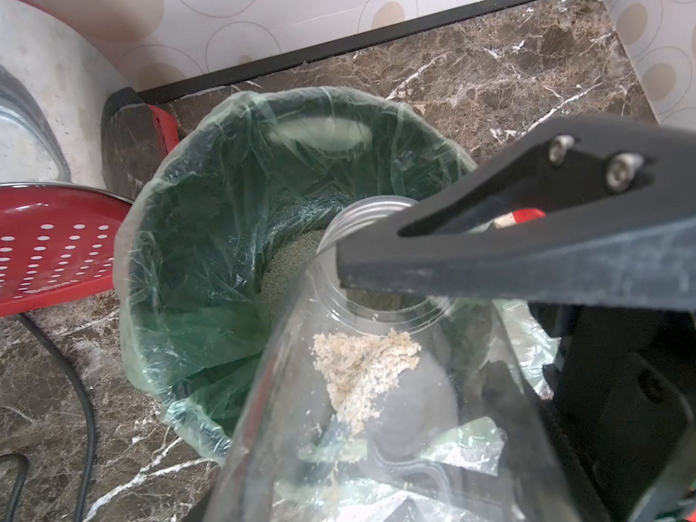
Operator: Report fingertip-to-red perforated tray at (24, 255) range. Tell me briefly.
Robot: Roughly 32.1 centimeters.
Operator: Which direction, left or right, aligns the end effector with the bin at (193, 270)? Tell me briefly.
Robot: It's left for the bin.
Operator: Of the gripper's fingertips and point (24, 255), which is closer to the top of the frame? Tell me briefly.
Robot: Point (24, 255) is nearer the top of the frame than the gripper's fingertips.
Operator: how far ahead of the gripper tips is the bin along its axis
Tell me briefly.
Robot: Something like 11.2 centimeters.
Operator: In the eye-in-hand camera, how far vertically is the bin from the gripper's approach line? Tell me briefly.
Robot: Just 0.5 centimeters up.
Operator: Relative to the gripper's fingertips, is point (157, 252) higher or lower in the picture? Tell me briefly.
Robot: In the picture, point (157, 252) appears higher than the gripper's fingertips.
